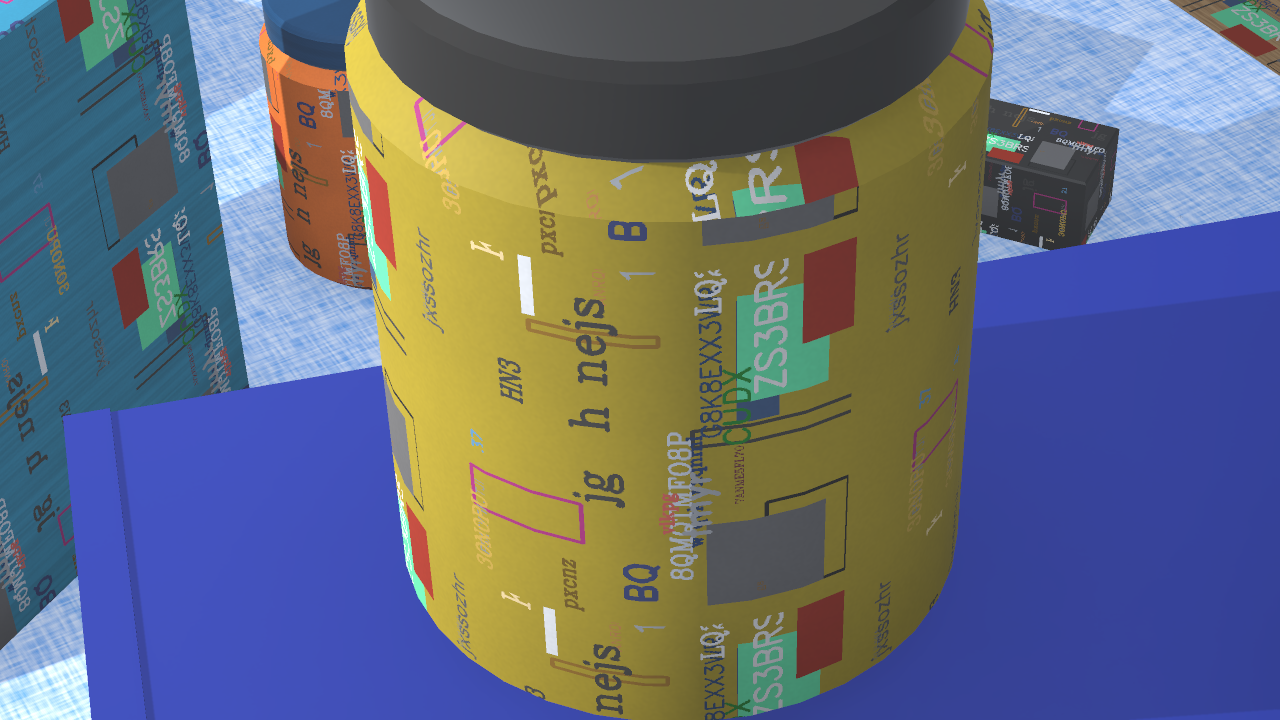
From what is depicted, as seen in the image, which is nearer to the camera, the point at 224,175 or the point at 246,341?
the point at 246,341

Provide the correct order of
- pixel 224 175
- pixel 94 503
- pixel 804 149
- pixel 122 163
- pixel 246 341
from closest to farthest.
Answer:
pixel 804 149 → pixel 94 503 → pixel 122 163 → pixel 246 341 → pixel 224 175

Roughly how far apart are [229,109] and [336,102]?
175 mm

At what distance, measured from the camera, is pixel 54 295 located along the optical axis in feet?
2.59

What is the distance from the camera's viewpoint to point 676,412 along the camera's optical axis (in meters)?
0.33

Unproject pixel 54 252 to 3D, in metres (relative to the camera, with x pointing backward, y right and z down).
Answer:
(-0.782, -0.184, -0.034)

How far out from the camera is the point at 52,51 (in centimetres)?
75.2

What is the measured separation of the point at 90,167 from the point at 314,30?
0.14m

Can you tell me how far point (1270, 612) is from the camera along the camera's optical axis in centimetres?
39.0

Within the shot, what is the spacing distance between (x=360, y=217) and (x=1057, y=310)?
521 millimetres

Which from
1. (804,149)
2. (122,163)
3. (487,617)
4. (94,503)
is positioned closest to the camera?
(804,149)

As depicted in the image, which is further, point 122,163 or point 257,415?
point 122,163

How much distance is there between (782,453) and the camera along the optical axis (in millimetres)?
337

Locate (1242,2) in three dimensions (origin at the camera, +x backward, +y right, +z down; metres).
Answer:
(-2.493, 0.604, -0.358)

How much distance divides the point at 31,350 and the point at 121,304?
0.04 metres

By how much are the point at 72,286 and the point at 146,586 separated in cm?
41.1

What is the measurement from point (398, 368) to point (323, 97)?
0.56 m

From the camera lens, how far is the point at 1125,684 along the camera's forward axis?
1.244ft

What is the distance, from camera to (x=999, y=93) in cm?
105.9

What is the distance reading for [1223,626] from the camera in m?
0.39

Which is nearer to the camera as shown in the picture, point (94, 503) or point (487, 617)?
point (487, 617)

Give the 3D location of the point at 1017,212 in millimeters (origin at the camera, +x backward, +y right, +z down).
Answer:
(-969, 147, -57)

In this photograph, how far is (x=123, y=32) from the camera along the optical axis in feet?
2.56
